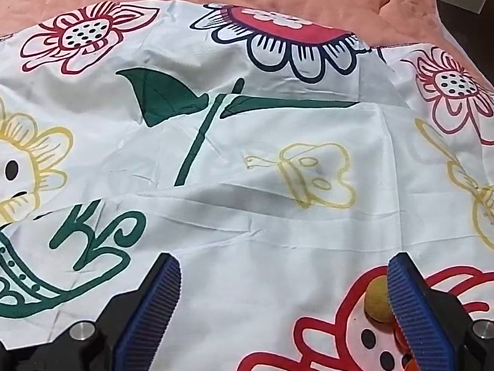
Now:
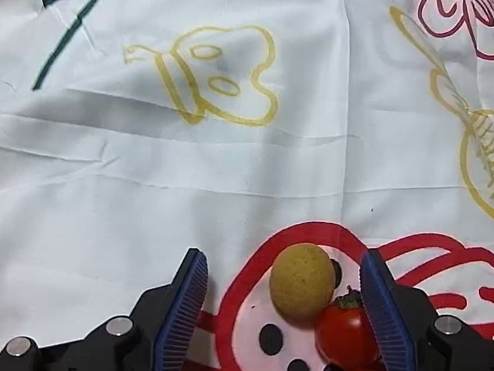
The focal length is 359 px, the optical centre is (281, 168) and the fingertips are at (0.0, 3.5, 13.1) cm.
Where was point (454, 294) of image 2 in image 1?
[479, 302]
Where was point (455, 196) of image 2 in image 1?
[472, 241]
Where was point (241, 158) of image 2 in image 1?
[337, 228]
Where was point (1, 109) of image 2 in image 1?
[169, 194]
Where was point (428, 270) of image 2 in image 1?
[460, 289]
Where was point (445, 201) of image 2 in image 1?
[465, 245]
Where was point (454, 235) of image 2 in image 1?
[474, 265]
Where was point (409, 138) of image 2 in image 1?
[438, 209]
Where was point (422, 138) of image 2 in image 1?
[445, 207]
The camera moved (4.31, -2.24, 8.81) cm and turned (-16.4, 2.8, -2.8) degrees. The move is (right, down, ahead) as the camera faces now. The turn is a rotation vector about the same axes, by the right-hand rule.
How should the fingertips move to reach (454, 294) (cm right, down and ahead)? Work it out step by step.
In image 1: (479, 302)
Lens distortion: too large to triangulate
Estimated depth ≈ 14.5 cm
Right of the camera ≈ 8.0 cm
Down from the camera ≈ 5.8 cm
From the fingertips = (right, down, depth) - fingertips = (8.0, 5.8, 14.5) - (0.0, 3.5, 13.1) = (8.0, 2.3, 1.4) cm
Between the fingers? no
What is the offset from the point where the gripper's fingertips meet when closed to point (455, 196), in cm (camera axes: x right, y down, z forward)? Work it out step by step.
In image 1: (472, 241)
Lens distortion: too large to triangulate
Estimated depth ≈ 16.5 cm
Right of the camera ≈ 8.8 cm
Down from the camera ≈ 1.4 cm
From the fingertips = (right, down, depth) - fingertips = (8.8, 1.4, 16.5) - (0.0, 3.5, 13.1) = (8.8, -2.1, 3.4) cm
Between the fingers? no
